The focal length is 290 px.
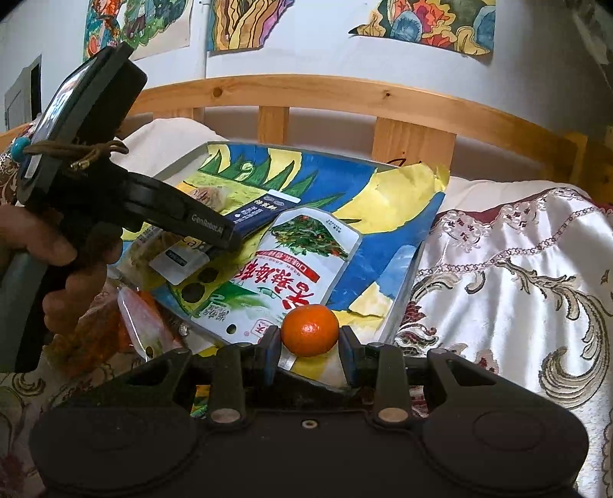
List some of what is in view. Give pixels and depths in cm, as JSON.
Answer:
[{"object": "small orange tangerine", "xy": [310, 330], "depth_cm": 13.9}, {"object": "blue packet", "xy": [260, 213], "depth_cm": 28.8}]

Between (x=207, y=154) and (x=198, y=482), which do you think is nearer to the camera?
(x=198, y=482)

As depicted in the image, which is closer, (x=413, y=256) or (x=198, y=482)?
(x=198, y=482)

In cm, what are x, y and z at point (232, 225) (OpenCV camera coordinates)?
(-5.2, -2.6, 18.4)

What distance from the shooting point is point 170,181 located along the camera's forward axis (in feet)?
1.223

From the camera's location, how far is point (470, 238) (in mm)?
244

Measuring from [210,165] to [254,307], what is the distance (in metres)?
0.298

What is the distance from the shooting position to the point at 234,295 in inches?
8.41

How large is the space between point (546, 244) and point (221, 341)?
27.3 cm

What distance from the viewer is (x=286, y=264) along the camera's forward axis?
0.225 m

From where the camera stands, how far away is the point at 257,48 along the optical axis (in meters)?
0.409

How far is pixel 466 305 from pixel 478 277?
0.034 metres

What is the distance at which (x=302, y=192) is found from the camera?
1.088ft

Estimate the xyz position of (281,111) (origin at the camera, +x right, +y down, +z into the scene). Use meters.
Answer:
(-0.047, -0.241, 0.403)

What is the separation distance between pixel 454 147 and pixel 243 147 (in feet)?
1.008

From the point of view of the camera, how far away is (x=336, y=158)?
1.082 ft

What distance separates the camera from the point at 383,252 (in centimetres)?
25.0
